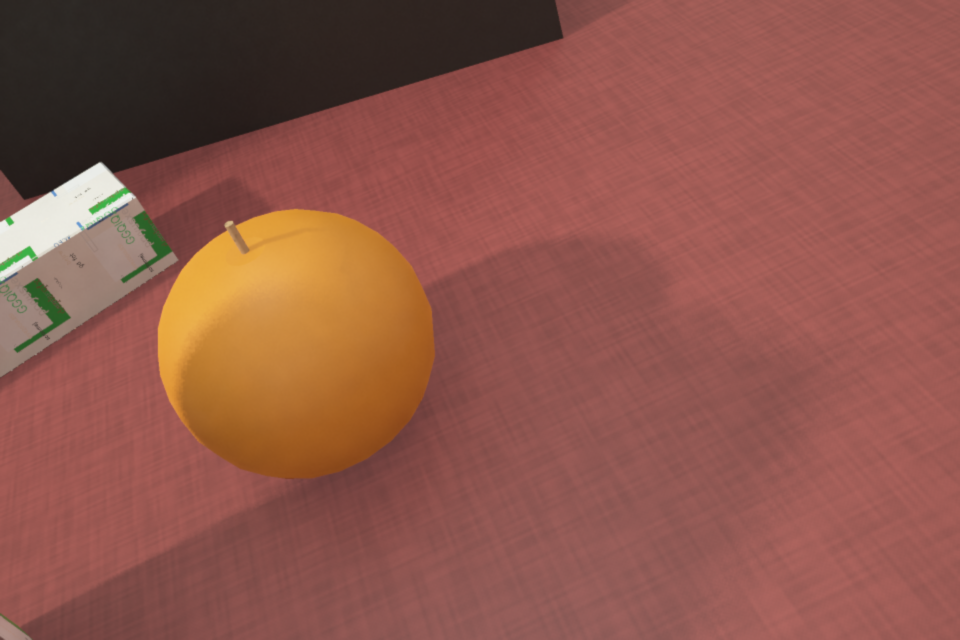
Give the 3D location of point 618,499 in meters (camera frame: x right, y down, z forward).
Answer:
(0.039, 0.051, 0.251)

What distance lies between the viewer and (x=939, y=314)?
0.265m

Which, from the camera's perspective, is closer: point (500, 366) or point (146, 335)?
point (500, 366)

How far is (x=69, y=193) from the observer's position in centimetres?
38.7

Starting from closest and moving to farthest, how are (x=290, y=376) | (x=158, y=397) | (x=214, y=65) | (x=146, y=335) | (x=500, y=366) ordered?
(x=290, y=376) < (x=500, y=366) < (x=158, y=397) < (x=146, y=335) < (x=214, y=65)

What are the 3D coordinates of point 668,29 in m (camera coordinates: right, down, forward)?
(0.090, -0.139, 0.422)

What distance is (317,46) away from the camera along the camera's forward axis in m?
0.434

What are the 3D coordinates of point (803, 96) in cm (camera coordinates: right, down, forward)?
(13.1, -9.0, 35.7)

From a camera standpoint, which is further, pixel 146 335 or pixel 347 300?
pixel 146 335

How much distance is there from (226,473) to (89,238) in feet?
0.437

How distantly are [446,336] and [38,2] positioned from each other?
0.854 feet

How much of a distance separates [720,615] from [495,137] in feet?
0.792

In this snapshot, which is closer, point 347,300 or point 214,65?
point 347,300

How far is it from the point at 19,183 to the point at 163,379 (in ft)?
0.915

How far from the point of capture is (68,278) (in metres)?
0.368

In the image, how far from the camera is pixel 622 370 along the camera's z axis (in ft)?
0.928

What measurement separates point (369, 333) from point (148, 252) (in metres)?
0.185

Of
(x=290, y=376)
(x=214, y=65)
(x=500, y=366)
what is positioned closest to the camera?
(x=290, y=376)

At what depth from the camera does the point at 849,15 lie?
0.389m

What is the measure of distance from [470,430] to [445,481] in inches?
0.78

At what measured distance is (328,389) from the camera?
23.8 centimetres

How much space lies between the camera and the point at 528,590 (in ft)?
0.782

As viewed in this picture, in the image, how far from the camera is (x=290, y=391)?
23.5cm
